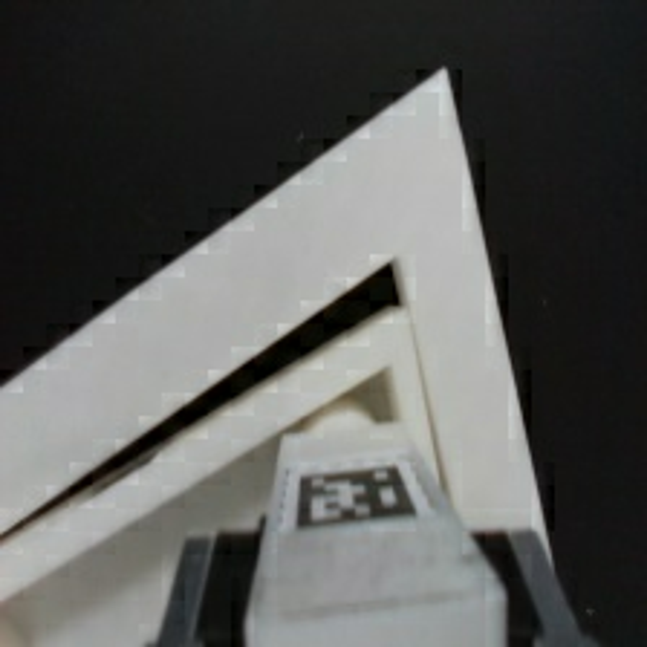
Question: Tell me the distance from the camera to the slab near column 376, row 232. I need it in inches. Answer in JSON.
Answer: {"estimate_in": 4.5}

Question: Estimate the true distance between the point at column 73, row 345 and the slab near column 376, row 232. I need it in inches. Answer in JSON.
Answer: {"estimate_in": 3.1}

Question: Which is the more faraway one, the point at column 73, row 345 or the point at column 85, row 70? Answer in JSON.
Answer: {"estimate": "point at column 85, row 70"}

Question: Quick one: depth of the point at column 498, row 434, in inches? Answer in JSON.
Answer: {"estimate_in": 4.6}

